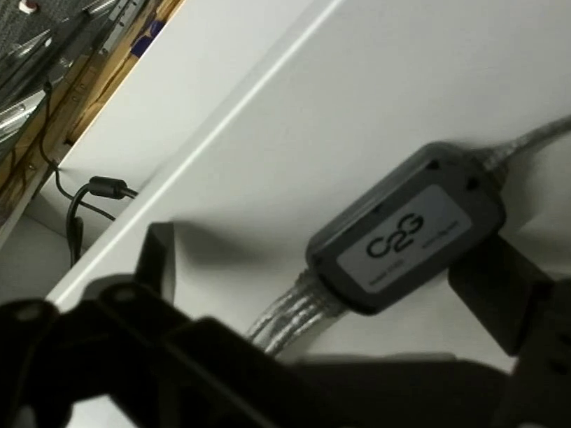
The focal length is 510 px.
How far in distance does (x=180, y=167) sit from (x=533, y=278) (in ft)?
0.325

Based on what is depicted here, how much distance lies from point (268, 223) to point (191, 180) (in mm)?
29

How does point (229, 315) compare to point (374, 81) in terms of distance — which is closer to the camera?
point (374, 81)

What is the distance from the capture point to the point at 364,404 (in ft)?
0.247

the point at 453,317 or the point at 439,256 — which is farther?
the point at 453,317

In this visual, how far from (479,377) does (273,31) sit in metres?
0.431

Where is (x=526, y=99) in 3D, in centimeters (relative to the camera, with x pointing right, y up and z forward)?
(6.5, 3.1, 14.8)

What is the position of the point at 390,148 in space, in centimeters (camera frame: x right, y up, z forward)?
(3.0, 1.9, 15.3)

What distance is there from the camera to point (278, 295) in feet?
0.593

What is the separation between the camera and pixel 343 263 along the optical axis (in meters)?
0.156

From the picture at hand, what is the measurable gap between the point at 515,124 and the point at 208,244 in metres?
0.098

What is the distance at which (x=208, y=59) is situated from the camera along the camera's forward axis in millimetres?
487

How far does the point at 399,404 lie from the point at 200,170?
0.297 ft

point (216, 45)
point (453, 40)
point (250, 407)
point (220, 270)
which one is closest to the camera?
point (250, 407)

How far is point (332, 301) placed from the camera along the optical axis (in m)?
0.165

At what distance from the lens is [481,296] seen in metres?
0.151

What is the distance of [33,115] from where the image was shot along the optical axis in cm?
60.5

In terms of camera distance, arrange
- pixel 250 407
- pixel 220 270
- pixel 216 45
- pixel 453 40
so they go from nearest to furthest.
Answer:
pixel 250 407, pixel 453 40, pixel 220 270, pixel 216 45

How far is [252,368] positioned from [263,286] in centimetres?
9.5

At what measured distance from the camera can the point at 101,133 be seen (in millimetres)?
517

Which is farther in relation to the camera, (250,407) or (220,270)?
(220,270)

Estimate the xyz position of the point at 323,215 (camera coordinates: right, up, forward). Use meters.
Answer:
(0.012, 0.000, 0.164)

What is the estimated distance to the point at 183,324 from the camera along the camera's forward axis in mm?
96
